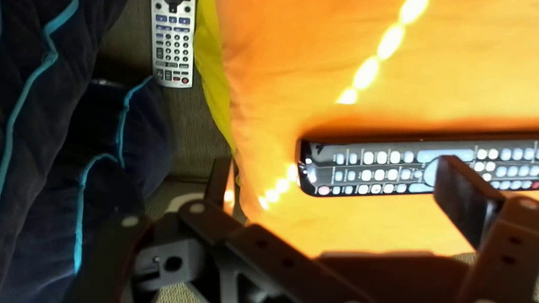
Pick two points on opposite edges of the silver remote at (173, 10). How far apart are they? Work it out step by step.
Real size ≈ 5.0 cm
Endpoints: (151, 10), (195, 10)
Apparent size = 195 - 151 = 44 px
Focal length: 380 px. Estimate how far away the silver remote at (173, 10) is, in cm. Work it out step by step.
Depth = focal length · real size / apparent size = 380 · 5.0 / 44 = 43.2 cm
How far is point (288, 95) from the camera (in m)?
0.27
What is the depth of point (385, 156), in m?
0.26
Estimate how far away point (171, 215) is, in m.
0.12
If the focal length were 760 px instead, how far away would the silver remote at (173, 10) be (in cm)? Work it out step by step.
Depth = focal length · real size / apparent size = 760 · 5.0 / 44 = 86.4 cm
